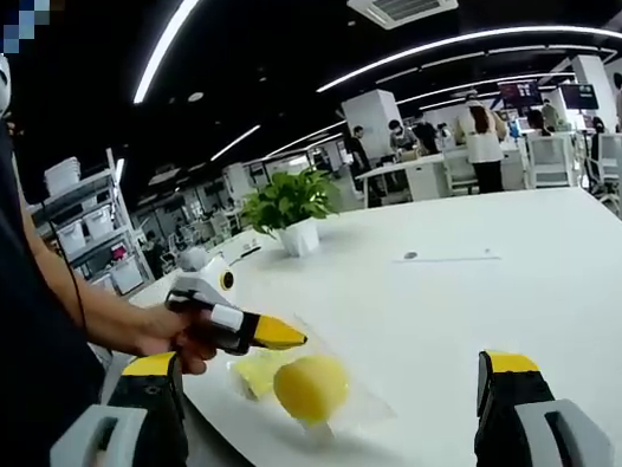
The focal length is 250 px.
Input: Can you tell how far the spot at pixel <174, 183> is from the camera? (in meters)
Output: 5.382 m
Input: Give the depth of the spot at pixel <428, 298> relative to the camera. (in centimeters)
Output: 43.4 cm
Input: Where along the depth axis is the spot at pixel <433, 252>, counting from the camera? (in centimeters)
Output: 60.3 cm
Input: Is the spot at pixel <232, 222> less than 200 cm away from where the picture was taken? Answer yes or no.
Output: no
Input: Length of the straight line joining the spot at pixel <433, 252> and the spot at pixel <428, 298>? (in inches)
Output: 8.2 in
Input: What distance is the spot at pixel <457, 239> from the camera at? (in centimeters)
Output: 61.6 cm
